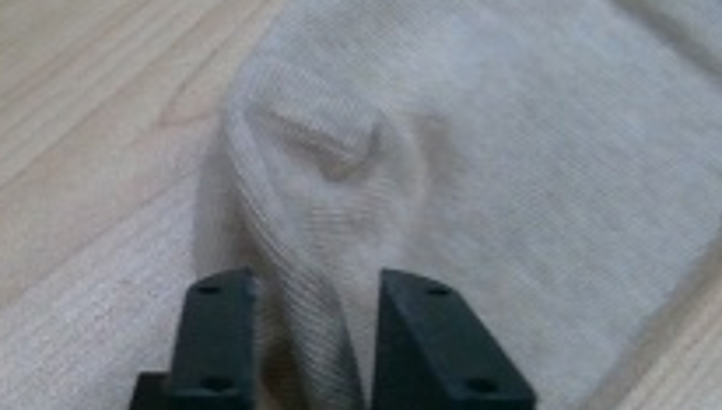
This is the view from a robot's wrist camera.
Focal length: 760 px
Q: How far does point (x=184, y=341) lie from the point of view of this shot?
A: 3.0 inches.
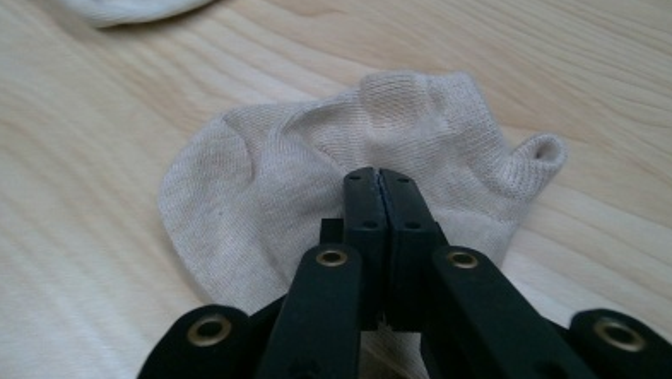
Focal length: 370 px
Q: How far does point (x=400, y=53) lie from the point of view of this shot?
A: 5.9 inches.
